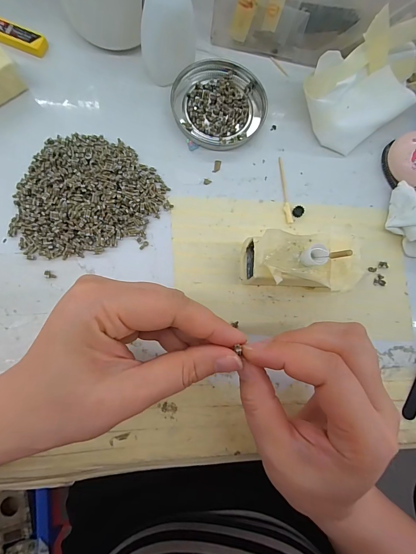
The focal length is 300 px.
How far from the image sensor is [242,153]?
256 mm

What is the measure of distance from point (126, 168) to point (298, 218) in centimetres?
14.5

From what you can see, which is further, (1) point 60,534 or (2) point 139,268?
(1) point 60,534

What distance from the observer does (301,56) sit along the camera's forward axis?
276 millimetres

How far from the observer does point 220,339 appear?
0.498 ft

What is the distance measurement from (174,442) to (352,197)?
0.243 m

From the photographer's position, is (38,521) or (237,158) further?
(38,521)

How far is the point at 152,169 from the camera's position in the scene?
0.243m

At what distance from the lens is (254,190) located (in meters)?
0.252

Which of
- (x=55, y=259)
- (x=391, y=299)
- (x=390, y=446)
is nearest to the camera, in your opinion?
(x=390, y=446)

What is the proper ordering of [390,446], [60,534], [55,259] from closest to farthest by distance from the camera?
[390,446]
[55,259]
[60,534]

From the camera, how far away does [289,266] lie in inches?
8.23

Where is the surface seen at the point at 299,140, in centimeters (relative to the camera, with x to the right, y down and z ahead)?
(8.0, -12.0, 26.4)

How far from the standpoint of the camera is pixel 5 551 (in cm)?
41.8

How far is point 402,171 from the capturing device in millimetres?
251

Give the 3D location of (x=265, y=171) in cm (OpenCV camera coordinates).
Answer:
(4.9, -9.0, 25.5)

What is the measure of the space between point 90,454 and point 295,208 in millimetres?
237

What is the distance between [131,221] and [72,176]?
57 millimetres

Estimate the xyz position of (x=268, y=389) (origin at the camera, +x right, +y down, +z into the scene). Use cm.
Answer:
(3.2, 5.9, 15.7)

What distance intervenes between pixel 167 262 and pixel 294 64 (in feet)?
0.728

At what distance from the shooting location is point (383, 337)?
242mm

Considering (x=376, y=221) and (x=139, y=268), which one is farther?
(x=376, y=221)

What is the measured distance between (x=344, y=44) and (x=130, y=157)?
0.202 meters
